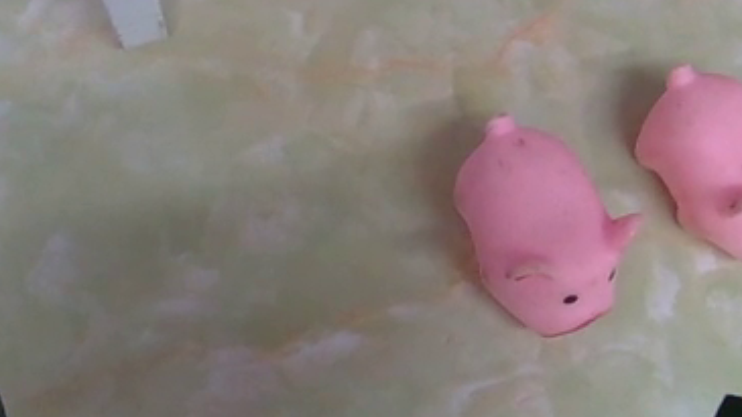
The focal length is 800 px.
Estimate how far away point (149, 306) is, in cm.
18.0
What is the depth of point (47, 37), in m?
0.20
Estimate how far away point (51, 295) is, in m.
0.18
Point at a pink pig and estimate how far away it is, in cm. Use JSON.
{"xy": [547, 243], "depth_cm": 16.8}
